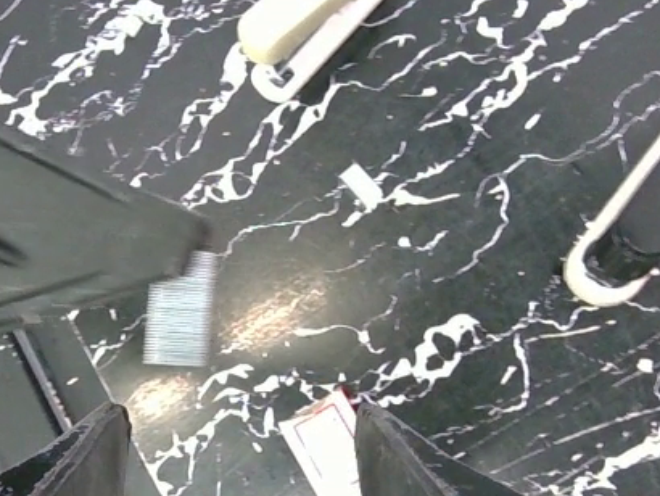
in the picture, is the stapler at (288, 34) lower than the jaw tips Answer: No.
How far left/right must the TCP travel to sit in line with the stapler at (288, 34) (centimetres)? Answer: 2.3 centimetres to the right.
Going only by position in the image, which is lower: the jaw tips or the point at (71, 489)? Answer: In the image, the point at (71, 489) appears lower than the jaw tips.
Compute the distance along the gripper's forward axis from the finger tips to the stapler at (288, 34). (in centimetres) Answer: 26.1 centimetres ahead.
